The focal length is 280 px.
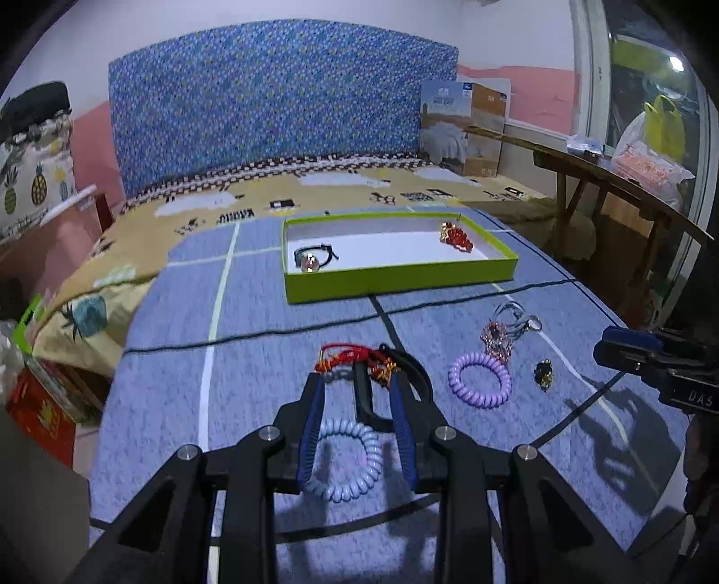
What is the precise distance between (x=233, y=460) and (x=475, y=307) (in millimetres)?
260

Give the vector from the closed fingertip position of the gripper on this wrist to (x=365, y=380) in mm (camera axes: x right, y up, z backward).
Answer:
(6, -13, -49)

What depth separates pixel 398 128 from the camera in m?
1.33

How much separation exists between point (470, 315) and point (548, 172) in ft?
4.39

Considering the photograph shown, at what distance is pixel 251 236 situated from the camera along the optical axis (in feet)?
1.28

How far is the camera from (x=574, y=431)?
0.487ft

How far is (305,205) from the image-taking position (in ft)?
2.33

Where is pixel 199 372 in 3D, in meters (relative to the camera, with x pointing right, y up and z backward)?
(-0.124, -0.050, -0.191)

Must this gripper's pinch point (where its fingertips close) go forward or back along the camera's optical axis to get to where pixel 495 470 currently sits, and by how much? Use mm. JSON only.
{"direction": "back", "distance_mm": 68}

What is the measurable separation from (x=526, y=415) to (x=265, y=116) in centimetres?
147.6

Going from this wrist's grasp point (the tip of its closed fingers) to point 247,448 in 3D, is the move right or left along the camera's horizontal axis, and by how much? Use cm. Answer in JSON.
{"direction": "left", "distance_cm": 3.1}

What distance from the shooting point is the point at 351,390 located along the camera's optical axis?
0.19 m

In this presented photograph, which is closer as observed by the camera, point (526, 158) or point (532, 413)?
point (532, 413)

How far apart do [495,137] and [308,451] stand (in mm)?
732

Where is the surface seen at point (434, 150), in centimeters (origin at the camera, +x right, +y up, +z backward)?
(43.7, 88.2, -131.2)

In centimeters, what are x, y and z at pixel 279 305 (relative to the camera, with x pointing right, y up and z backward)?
(-7.4, 0.4, -26.4)

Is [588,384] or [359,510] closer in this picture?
[359,510]

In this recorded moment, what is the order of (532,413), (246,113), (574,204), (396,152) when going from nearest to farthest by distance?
1. (532,413)
2. (574,204)
3. (246,113)
4. (396,152)

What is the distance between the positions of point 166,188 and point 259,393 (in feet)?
4.26

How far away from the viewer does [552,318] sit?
25.6 centimetres

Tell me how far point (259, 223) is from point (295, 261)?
0.564ft

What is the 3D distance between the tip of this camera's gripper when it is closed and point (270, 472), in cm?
7.1

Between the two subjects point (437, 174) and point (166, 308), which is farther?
point (437, 174)

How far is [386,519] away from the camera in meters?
0.12

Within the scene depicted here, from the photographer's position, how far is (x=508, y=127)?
1128 millimetres

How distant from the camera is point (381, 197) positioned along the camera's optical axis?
79.2cm

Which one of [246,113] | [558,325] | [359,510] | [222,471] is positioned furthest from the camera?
[246,113]
